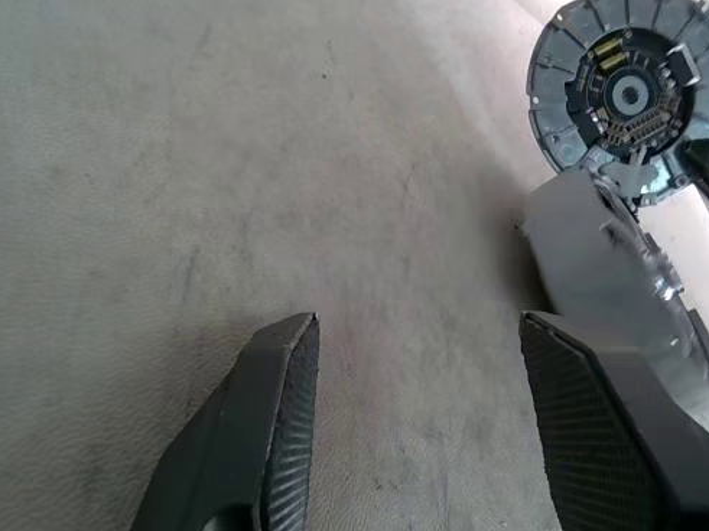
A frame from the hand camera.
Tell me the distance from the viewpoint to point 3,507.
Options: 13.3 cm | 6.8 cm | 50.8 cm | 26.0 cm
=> 6.8 cm
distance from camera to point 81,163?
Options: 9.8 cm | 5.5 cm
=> 9.8 cm
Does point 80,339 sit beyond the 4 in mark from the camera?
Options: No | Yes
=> No
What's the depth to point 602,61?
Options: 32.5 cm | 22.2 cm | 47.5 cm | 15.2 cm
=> 22.2 cm
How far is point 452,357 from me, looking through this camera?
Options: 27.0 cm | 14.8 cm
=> 14.8 cm
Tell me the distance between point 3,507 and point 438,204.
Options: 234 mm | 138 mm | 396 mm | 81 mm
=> 138 mm
